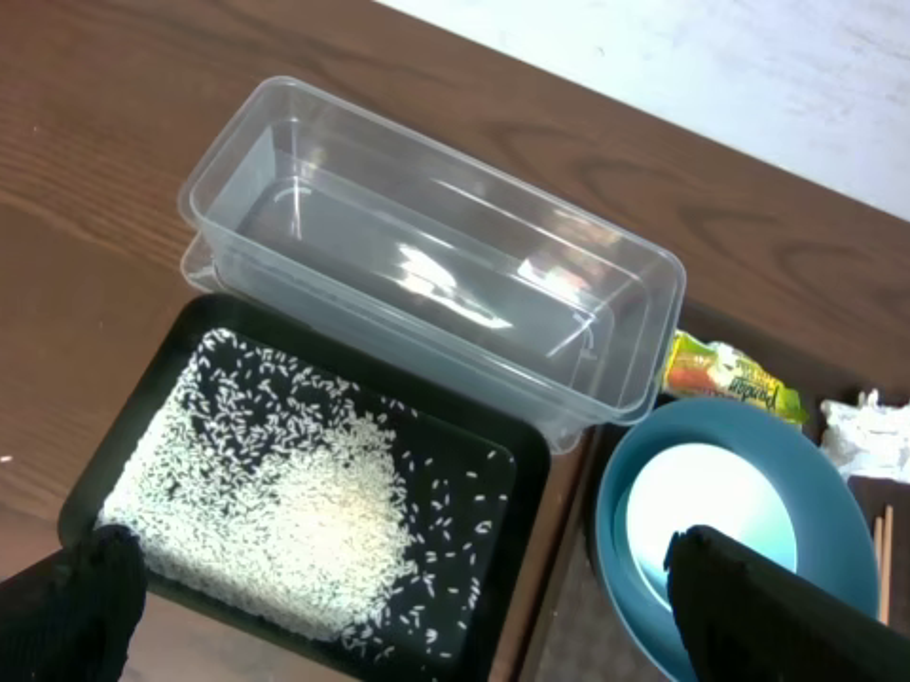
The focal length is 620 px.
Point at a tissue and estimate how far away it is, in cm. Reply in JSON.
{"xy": [878, 438], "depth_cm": 48.0}
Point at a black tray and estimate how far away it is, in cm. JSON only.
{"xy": [217, 311], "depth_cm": 45.2}
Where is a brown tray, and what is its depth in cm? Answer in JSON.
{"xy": [582, 646], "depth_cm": 41.1}
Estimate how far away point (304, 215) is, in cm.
49.7
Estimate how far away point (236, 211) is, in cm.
45.5
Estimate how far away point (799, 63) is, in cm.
51.7
